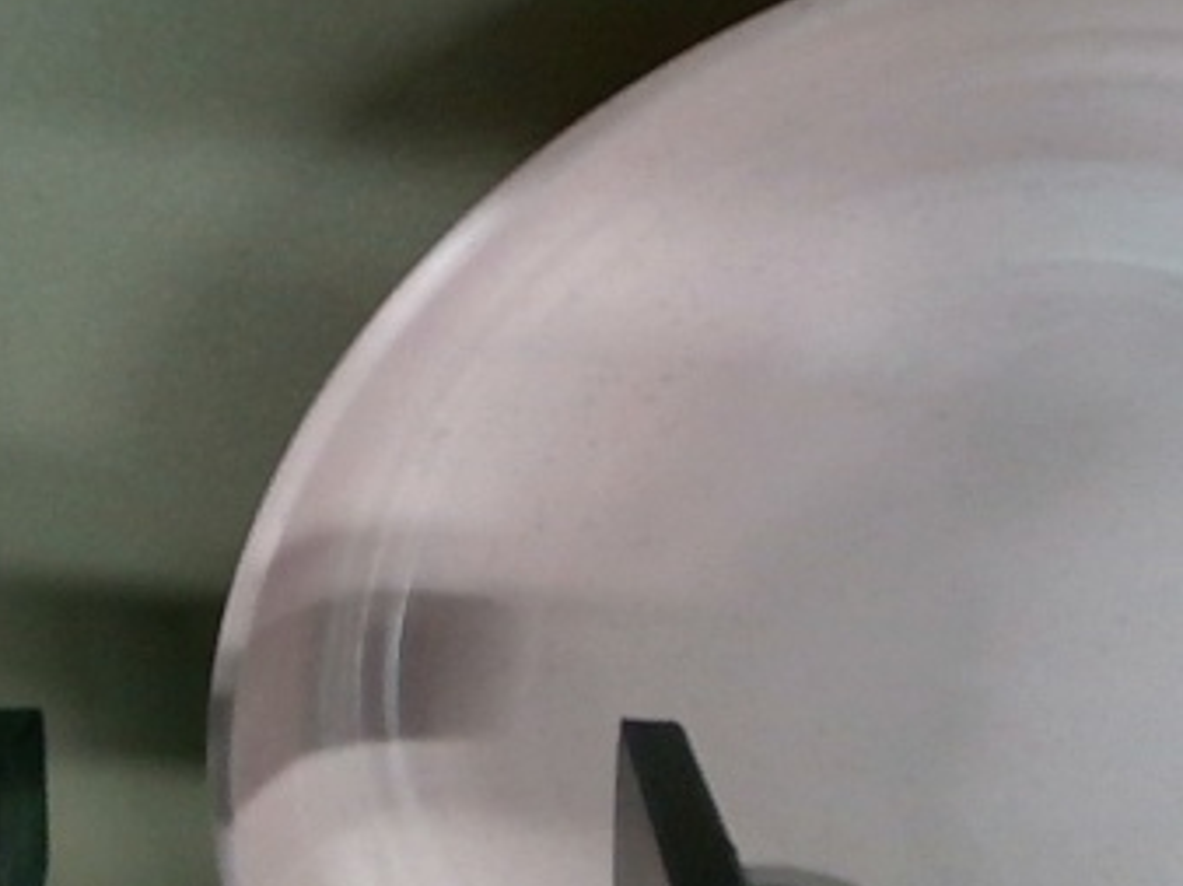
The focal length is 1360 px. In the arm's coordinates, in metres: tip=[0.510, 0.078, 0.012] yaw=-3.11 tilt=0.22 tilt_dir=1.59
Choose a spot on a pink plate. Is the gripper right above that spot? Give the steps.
Pink plate: at (964, 509)
Spot straight below the gripper: (331, 786)
Offset right in the image ≈ 0.080 m
Offset up in the image ≈ 0.032 m
Image right, in the arm's axes = (cos(yaw), sin(yaw)) = (cos(-3.11), sin(-3.11)) = (-1.000, -0.032)
Image up, in the arm's axes = (-sin(yaw), cos(yaw)) = (0.032, -1.000)
Move = offset right · image right + offset up · image up = 0.080 · (-1.000, -0.032) + 0.032 · (0.032, -1.000) = (-0.079, -0.035) m
Goal = tip + move = (0.510, 0.078) + (-0.079, -0.035) = (0.431, 0.043) m
Length of the move = √((-0.079)² + (-0.035)²) = 0.086 m
Lined up (within 0.02 m)? 0.086 ≥ 0.02, so no
